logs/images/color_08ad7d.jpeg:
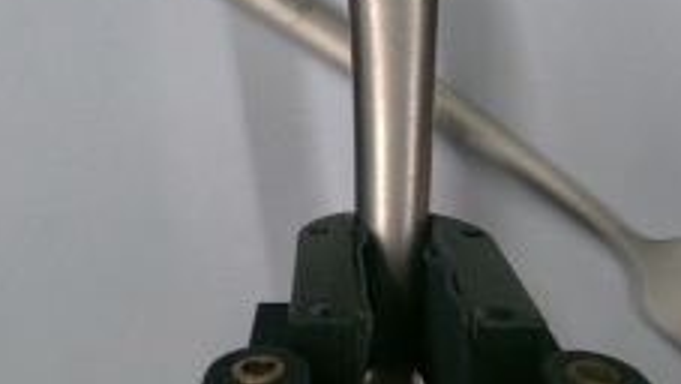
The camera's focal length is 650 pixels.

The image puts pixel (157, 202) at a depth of 5.9 inches.
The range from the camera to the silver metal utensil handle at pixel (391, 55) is 3.4 inches.
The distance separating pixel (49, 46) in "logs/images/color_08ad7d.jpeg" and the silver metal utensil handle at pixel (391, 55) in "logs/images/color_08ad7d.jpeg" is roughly 4.1 inches.
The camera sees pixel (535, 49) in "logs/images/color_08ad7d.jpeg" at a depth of 6.2 inches.
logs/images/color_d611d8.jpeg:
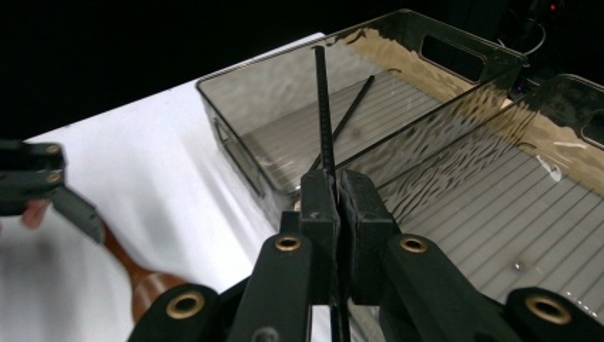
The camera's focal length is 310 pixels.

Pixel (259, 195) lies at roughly 9.5 inches from the camera.
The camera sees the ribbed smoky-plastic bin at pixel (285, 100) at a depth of 13.5 inches.
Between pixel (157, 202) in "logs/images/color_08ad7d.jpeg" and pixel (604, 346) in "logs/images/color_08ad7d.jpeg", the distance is 4.1 inches.
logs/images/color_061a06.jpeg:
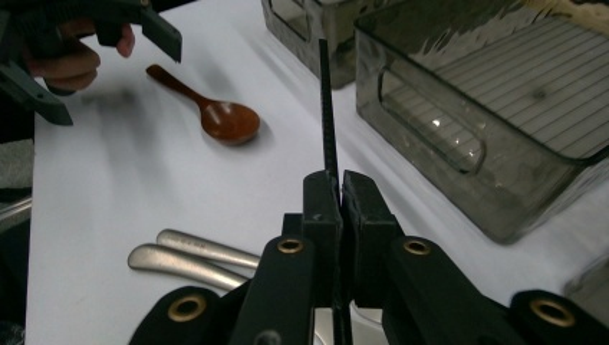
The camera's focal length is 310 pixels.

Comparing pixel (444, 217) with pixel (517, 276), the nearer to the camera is pixel (517, 276).
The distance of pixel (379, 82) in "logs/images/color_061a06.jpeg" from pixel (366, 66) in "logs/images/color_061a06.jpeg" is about 0.6 inches.
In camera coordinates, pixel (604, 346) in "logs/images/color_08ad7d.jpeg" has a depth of 5.6 inches.
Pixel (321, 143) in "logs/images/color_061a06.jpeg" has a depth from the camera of 9.7 inches.
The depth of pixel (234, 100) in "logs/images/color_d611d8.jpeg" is 12.0 inches.
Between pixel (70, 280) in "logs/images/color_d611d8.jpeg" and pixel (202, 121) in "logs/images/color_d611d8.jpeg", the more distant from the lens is pixel (202, 121) in "logs/images/color_d611d8.jpeg".
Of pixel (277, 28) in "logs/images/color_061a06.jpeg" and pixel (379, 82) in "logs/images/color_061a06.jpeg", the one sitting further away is pixel (277, 28) in "logs/images/color_061a06.jpeg".
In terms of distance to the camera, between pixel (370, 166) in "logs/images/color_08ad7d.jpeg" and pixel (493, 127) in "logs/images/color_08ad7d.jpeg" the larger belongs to pixel (493, 127) in "logs/images/color_08ad7d.jpeg".
